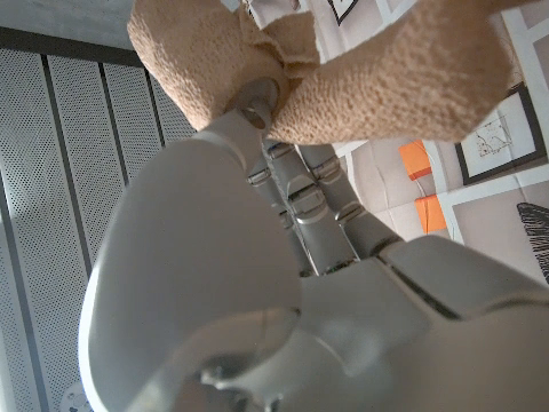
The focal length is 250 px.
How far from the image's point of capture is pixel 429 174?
0.483m

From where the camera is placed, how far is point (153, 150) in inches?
47.25

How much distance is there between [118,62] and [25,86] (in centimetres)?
37.8

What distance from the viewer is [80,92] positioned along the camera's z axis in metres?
1.036

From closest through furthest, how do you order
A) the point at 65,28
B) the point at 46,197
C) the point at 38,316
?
the point at 38,316, the point at 46,197, the point at 65,28

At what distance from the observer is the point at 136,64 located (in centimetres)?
121.7

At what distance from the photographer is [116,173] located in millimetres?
1067

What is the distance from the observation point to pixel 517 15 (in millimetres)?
375

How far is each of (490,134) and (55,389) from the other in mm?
1331

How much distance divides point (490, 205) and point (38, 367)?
50.55 inches

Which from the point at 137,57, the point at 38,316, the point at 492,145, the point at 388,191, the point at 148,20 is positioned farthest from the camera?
the point at 137,57

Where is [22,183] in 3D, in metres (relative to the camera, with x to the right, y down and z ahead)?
(-0.899, -0.073, 0.855)

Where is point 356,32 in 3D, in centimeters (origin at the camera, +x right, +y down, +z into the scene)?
(16.9, -33.2, 55.2)

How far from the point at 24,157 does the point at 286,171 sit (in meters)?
1.187

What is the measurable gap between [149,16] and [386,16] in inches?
20.55

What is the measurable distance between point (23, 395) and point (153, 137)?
998mm

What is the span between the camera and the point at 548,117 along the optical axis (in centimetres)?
37.0

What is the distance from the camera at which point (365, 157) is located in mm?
564

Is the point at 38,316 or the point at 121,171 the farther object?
the point at 121,171

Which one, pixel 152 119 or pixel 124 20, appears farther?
pixel 152 119

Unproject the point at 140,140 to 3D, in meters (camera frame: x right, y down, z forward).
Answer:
(-0.632, -0.283, 1.164)

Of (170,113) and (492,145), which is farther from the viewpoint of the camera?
(170,113)

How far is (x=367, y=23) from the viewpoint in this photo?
527mm
